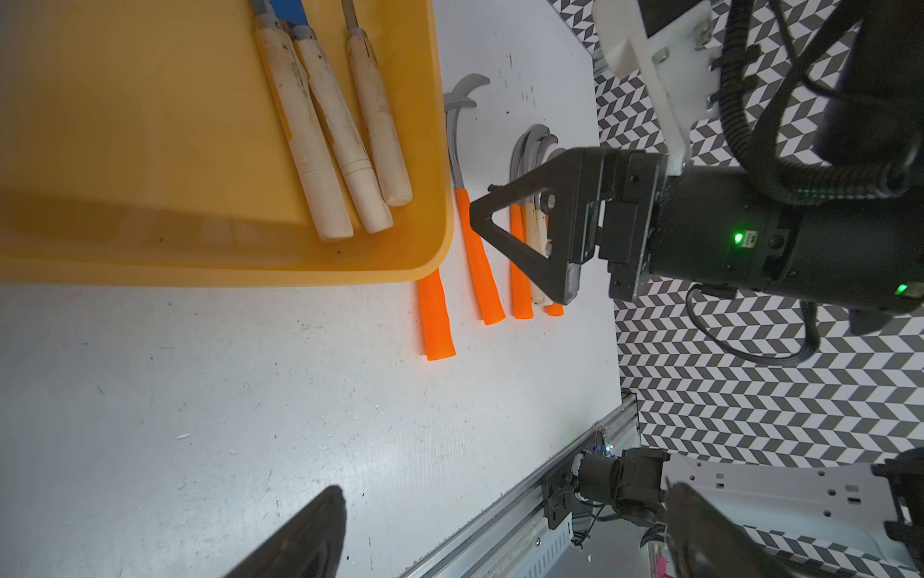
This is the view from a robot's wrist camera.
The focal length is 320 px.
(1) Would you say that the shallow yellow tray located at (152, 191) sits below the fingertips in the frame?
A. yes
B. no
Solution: B.
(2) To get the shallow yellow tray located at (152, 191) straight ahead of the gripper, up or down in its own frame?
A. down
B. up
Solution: B.
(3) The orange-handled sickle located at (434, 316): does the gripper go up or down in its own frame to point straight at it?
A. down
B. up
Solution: A.
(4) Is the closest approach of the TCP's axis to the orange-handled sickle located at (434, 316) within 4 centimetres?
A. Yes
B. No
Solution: B.
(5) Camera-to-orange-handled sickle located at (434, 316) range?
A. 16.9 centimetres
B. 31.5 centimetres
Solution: B.
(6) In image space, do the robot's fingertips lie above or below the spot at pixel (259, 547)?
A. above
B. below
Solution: A.
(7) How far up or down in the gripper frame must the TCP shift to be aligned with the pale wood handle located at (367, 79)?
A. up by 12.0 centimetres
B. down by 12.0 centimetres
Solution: A.
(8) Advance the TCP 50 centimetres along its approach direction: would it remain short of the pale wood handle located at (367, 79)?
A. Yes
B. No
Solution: B.
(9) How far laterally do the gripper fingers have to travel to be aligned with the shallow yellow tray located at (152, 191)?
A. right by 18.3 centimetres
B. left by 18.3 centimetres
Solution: B.
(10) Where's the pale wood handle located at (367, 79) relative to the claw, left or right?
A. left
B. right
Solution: A.
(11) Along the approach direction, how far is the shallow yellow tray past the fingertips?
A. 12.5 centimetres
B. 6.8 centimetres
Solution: A.
